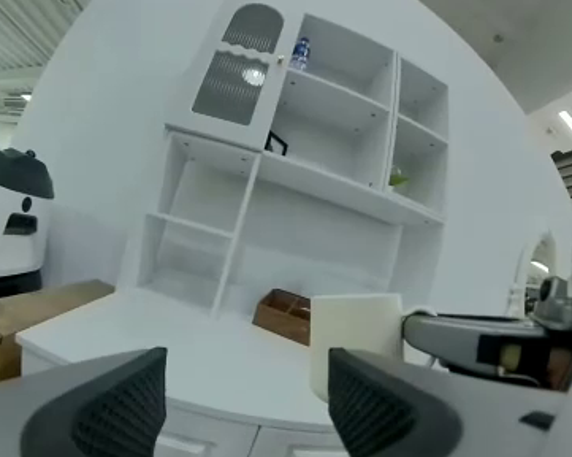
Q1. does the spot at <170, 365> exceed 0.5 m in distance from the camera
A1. no

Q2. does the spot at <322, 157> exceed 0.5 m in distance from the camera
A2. yes

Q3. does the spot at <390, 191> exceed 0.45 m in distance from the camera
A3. yes

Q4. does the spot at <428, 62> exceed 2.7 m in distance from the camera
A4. no

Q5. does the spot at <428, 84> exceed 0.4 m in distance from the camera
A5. yes

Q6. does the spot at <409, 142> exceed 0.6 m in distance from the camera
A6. yes

